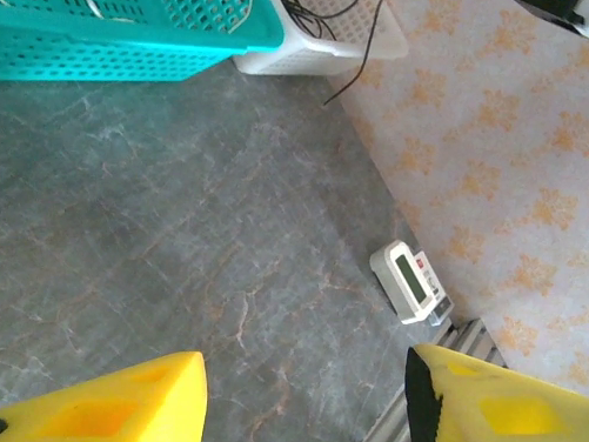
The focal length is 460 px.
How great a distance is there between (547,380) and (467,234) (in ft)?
0.742

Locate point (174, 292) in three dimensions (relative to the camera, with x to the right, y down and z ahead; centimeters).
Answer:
(-8.9, 5.3, 34.7)

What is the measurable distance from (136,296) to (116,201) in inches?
2.85

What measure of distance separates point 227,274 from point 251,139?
0.155 meters

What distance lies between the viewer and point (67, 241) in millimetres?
308

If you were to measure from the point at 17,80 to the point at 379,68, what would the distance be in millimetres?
469

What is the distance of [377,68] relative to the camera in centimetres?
64.9

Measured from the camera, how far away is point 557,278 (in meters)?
0.590

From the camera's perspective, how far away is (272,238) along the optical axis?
439mm

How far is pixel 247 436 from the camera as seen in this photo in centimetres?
34.3

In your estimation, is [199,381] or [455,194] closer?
[199,381]

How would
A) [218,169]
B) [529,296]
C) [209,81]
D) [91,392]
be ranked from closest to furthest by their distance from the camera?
[91,392], [218,169], [209,81], [529,296]

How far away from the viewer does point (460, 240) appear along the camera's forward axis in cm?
65.0

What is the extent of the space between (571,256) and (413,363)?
1.918 ft

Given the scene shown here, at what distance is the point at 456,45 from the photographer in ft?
1.905

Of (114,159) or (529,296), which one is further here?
(529,296)

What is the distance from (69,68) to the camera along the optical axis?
0.323 m

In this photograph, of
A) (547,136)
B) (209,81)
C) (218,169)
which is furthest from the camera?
(547,136)

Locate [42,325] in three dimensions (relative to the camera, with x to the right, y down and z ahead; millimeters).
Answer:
(-150, 62, 279)

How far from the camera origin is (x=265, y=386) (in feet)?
1.216

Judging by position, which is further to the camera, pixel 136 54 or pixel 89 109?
pixel 89 109

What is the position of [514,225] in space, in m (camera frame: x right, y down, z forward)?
(0.289, 0.005, 0.602)

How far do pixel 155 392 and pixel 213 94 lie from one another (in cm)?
42.0
